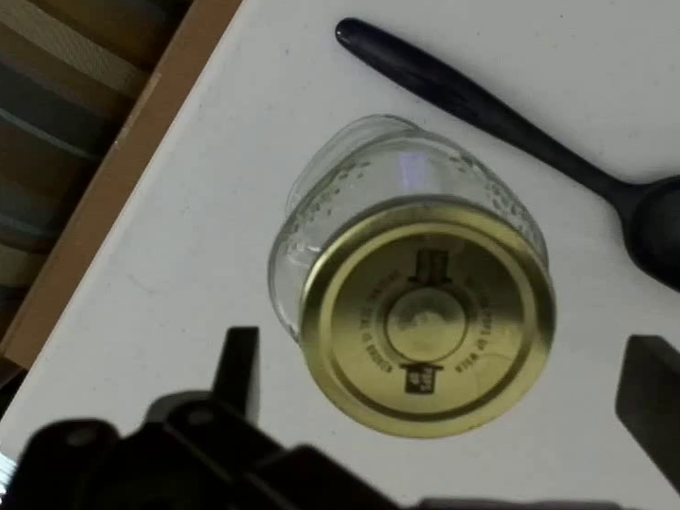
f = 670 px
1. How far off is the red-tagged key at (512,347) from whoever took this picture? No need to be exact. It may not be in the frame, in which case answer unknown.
unknown
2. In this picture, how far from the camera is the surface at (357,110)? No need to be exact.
about 33 cm
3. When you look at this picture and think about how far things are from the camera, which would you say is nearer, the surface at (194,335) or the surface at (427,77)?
the surface at (427,77)
